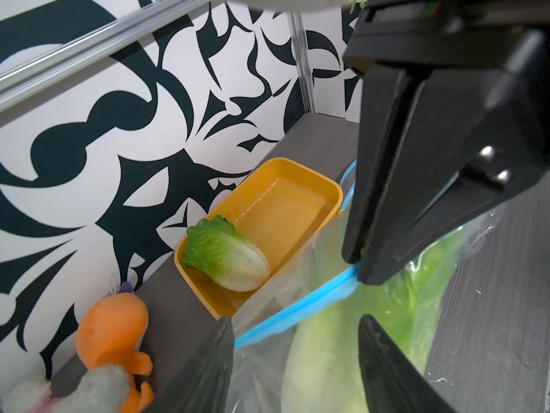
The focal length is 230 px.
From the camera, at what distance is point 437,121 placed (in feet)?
0.209

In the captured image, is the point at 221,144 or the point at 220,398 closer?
the point at 220,398

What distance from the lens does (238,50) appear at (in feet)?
1.940

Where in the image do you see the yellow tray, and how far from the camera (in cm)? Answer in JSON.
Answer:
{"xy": [313, 179], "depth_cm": 55.1}

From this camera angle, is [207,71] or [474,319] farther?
[207,71]

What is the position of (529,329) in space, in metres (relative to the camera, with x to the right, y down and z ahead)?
(0.392, 0.178, 0.331)

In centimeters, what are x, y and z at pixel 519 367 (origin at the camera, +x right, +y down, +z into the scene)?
(35.2, 21.8, 31.3)

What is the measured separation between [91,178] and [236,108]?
0.366 meters

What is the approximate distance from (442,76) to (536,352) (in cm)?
48.1

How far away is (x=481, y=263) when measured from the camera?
40.0cm

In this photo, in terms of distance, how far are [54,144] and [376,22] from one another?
509 millimetres

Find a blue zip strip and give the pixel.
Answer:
[295,311]

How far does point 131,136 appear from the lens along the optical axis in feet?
1.575

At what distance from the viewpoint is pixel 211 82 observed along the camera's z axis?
1.859 ft

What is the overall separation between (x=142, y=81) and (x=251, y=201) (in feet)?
1.085

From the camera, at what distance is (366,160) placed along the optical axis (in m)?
0.091

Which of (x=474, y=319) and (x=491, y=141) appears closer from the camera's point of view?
(x=491, y=141)

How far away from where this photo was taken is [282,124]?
0.805 metres

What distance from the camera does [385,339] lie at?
0.254ft
